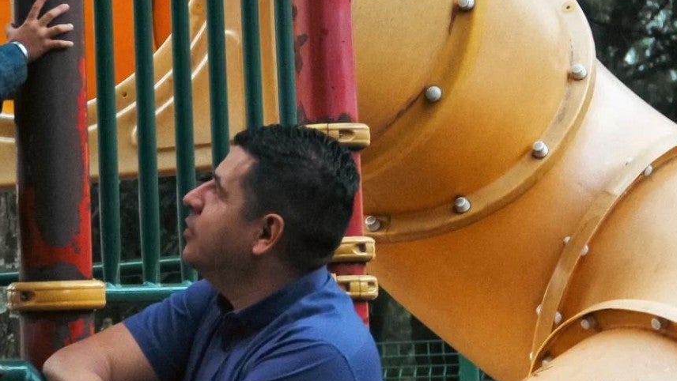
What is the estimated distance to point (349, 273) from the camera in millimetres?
3973

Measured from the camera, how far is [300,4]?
4024 millimetres

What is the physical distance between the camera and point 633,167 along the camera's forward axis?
5.53 metres

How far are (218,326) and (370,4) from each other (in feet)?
7.07

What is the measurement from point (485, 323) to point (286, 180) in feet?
10.3

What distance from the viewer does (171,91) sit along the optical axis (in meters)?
4.28

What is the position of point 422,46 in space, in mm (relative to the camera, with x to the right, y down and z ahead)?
(235, -405, 5129)

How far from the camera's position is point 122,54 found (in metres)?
5.04

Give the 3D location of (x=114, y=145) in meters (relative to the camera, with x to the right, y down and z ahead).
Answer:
(-0.41, -0.08, 3.33)

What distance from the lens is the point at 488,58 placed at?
5269mm

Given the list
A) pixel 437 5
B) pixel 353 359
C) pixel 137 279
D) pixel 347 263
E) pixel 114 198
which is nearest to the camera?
pixel 353 359

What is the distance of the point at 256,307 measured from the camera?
290 centimetres

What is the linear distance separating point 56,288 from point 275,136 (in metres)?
0.47

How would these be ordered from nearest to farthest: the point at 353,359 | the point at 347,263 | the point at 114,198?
the point at 353,359 → the point at 114,198 → the point at 347,263

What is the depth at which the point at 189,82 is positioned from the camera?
359cm

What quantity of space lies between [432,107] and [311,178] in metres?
2.37

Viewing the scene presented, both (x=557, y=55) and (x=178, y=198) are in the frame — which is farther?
(x=557, y=55)

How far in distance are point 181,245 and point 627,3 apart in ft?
37.6

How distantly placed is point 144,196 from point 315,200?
0.61 metres

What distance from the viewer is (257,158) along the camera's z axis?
9.63 feet

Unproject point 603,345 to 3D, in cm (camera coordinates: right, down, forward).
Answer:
(72, 42, 500)

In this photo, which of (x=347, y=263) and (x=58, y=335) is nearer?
(x=58, y=335)

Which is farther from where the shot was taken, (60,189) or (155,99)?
(155,99)
